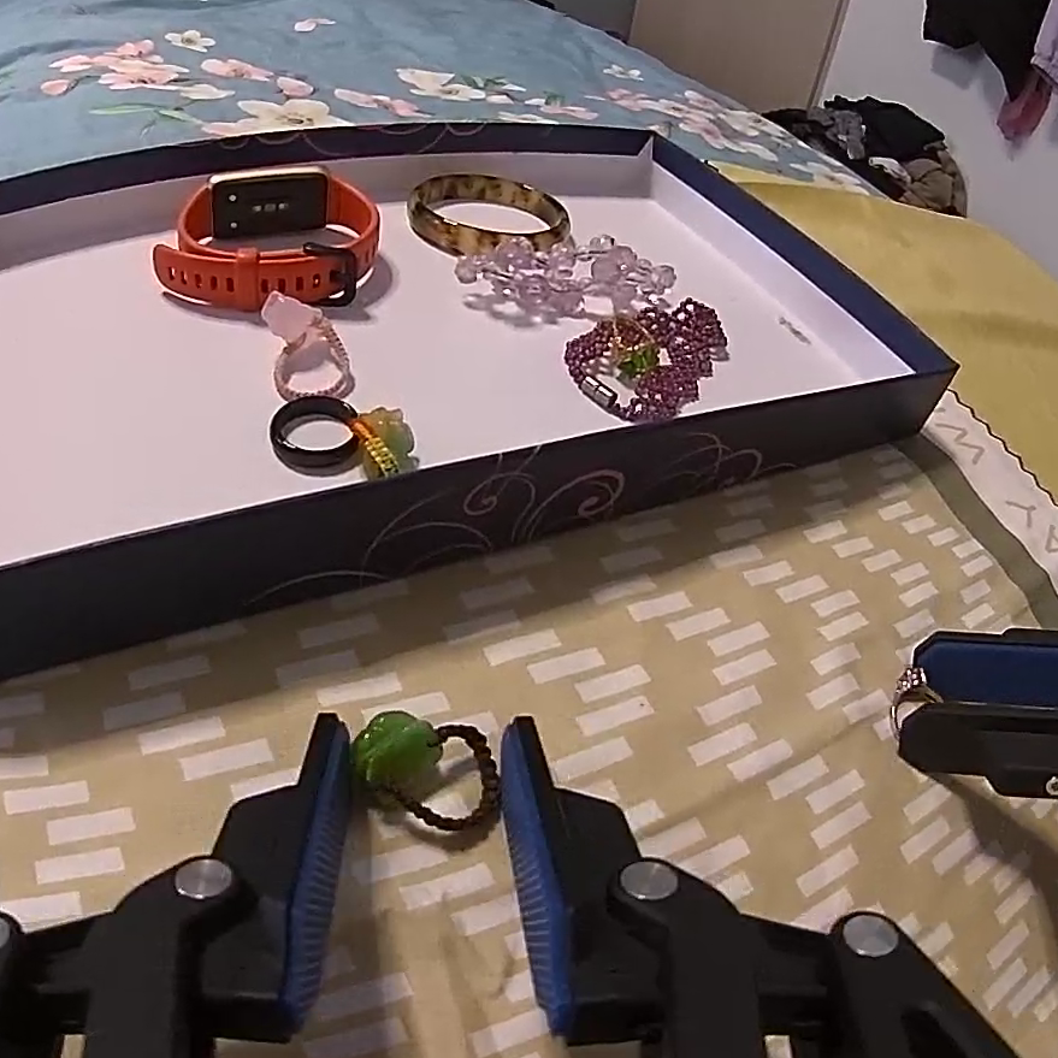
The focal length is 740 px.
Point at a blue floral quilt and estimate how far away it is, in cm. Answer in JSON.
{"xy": [217, 47], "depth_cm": 68.8}
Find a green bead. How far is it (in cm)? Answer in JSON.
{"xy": [397, 748], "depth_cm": 12.0}
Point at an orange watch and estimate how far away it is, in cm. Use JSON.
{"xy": [249, 205], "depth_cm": 22.9}
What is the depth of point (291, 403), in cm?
18.0
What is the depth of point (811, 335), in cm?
25.1
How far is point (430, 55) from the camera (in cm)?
82.4
